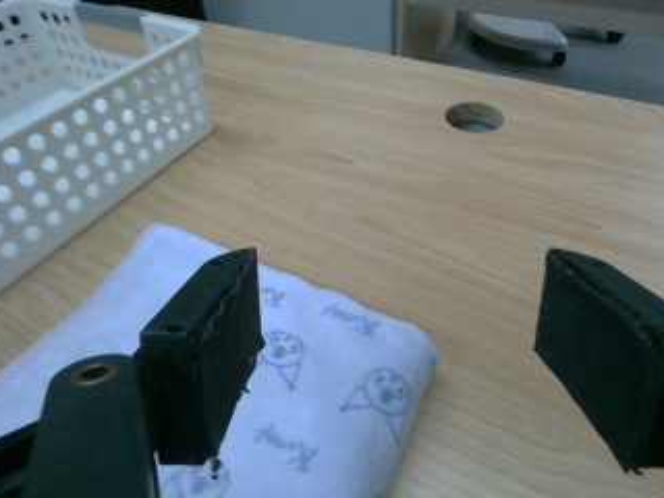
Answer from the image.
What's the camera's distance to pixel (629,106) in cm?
~37.1 cm
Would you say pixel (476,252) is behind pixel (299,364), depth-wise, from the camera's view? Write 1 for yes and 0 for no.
1
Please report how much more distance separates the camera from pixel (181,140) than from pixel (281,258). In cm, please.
~7.6 cm
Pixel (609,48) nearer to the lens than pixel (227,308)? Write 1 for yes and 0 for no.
0
